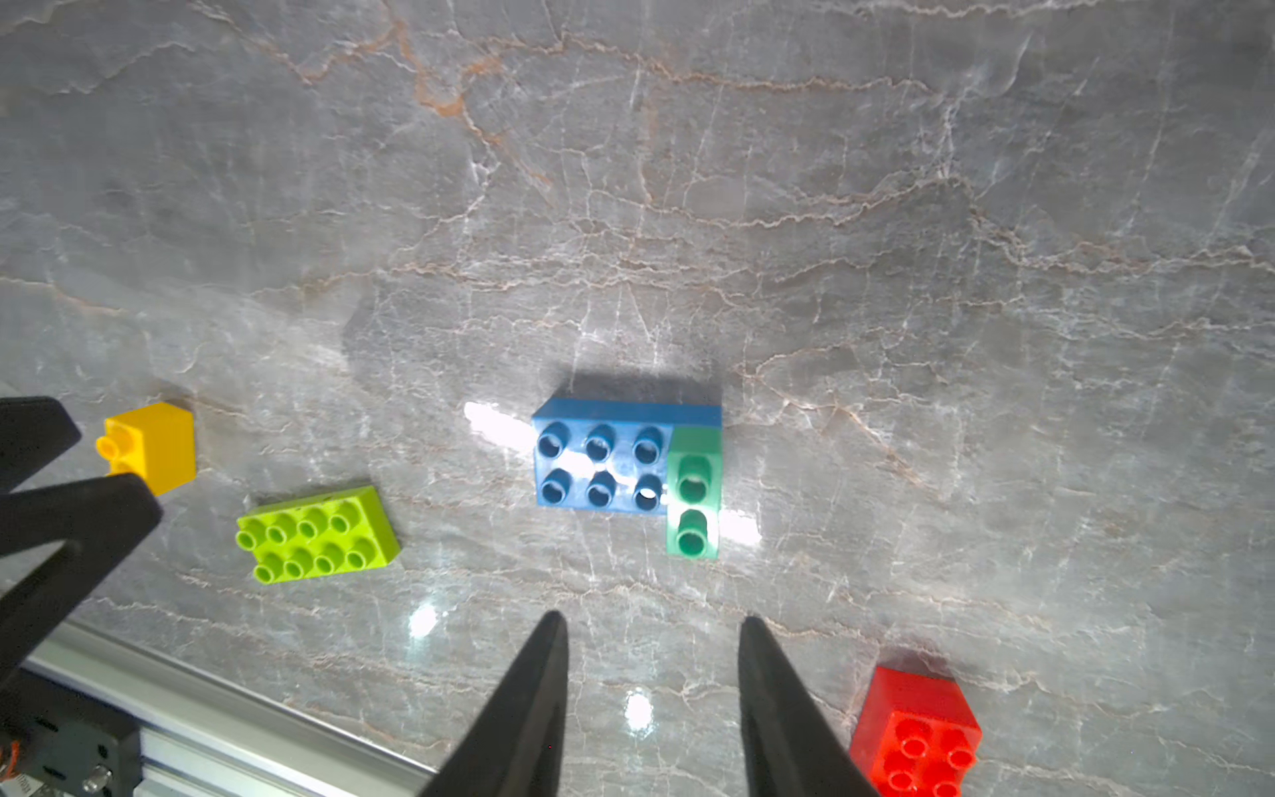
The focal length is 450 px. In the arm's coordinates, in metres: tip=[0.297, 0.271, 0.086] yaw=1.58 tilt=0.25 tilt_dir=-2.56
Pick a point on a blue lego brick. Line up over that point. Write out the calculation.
Blue lego brick: pixel (599, 459)
Going straight down, the gripper lands at: (668, 540)
Gap right in the picture ≈ -0.025 m
Gap up in the picture ≈ 0.014 m
Picture right, in the arm's axes = (cos(yaw), sin(yaw)) = (cos(1.58), sin(1.58)) = (-0.009, 1.000)
Picture up, in the arm's axes = (-sin(yaw), cos(yaw)) = (-1.000, -0.009)
Move = gap right * picture right + gap up * picture up = -0.025 * (-0.009, 1.000) + 0.014 * (-1.000, -0.009) = (-0.014, -0.025) m
Target = tip + move = (0.297, 0.271) + (-0.014, -0.025) = (0.283, 0.246) m
Distance to move = sqrt((-0.014)^2 + (-0.025)^2) = 0.029 m
Lined up before the move (within 0.02 m)? 0.029 >= 0.02, so no
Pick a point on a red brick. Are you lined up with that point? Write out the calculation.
Red brick: pixel (915, 732)
Going straight down, the gripper lands at: (668, 540)
Gap right in the picture ≈ 0.088 m
Gap up in the picture ≈ -0.081 m
Picture right, in the arm's axes = (cos(yaw), sin(yaw)) = (cos(1.58), sin(1.58)) = (-0.009, 1.000)
Picture up, in the arm's axes = (-sin(yaw), cos(yaw)) = (-1.000, -0.009)
Move = gap right * picture right + gap up * picture up = 0.088 * (-0.009, 1.000) + (-0.081) * (-1.000, -0.009) = (0.080, 0.089) m
Target = tip + move = (0.297, 0.271) + (0.080, 0.089) = (0.377, 0.360) m
Distance to move = sqrt(0.080^2 + 0.089^2) = 0.120 m
Lined up (within 0.02 m)? 0.120 >= 0.02, so no
